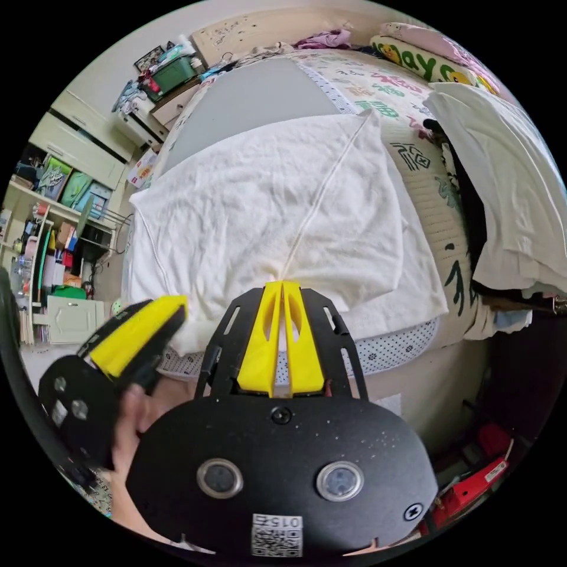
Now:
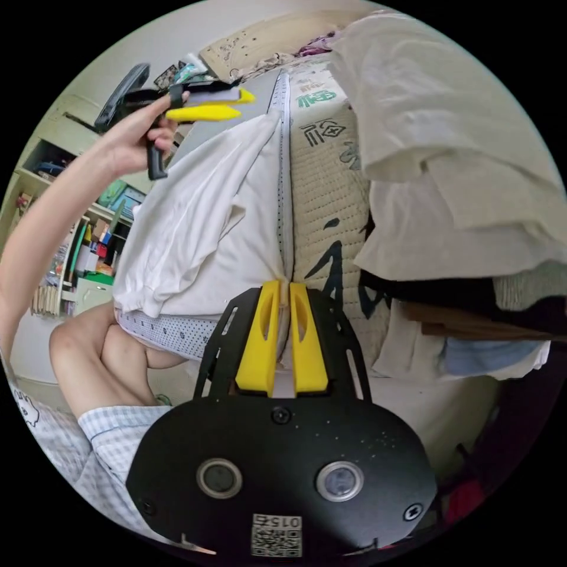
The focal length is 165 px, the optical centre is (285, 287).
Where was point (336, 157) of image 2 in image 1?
[436, 191]
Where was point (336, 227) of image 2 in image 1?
[453, 250]
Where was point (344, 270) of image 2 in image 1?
[463, 281]
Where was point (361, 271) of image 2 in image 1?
[471, 281]
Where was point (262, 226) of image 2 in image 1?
[422, 245]
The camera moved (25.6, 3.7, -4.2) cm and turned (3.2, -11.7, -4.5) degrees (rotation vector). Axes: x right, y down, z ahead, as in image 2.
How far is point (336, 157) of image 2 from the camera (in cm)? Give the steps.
Match in image 1: (436, 191)
Lens distortion: too large to triangulate
Depth ≈ 18.6 cm
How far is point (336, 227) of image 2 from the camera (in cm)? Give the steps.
Match in image 1: (453, 250)
Lens distortion: too large to triangulate
Depth ≈ 16.7 cm
